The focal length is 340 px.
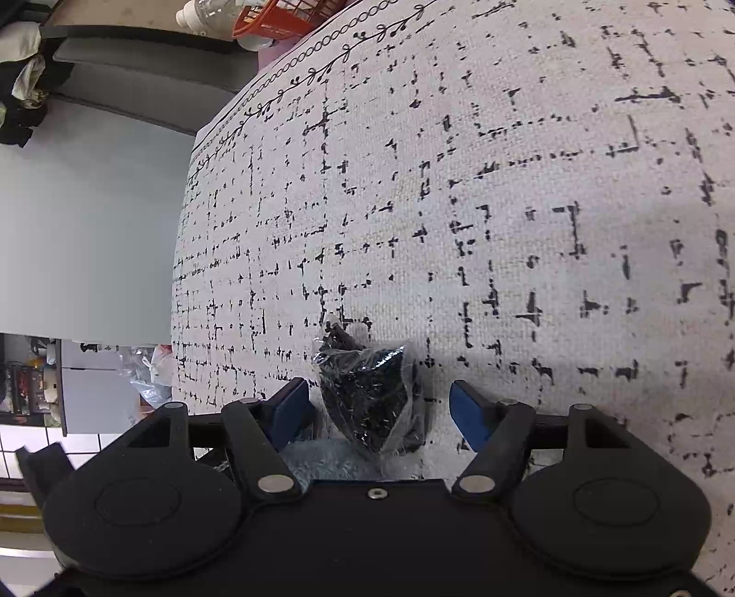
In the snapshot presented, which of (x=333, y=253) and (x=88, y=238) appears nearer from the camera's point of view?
(x=333, y=253)

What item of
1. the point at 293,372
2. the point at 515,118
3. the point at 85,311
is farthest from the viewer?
the point at 85,311

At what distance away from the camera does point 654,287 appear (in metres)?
0.093

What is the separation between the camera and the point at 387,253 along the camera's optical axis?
0.602 feet

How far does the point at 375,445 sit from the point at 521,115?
0.527ft

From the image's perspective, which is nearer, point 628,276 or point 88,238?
point 628,276

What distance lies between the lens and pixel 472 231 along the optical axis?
0.148 metres

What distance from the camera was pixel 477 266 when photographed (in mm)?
146

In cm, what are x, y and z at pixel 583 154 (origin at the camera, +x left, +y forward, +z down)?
(-8.4, 11.2, -6.1)

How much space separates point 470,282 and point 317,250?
0.372 feet

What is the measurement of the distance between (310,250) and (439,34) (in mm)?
169

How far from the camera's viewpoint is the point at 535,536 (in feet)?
0.131

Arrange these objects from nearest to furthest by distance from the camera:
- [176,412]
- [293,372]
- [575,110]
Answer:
1. [176,412]
2. [575,110]
3. [293,372]

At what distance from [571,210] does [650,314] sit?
0.051 m

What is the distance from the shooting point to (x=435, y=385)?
155mm

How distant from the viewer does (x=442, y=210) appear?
0.525 feet

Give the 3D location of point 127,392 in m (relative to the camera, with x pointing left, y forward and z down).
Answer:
(1.795, 1.917, 0.637)

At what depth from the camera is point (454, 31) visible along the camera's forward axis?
0.505 ft

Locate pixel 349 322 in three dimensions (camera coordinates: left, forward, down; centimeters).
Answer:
(1.7, 20.0, 1.1)

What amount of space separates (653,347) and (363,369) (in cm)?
11.4

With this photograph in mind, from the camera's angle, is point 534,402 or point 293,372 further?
point 293,372

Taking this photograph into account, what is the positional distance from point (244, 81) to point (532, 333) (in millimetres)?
561

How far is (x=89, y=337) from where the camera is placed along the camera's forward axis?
928 mm
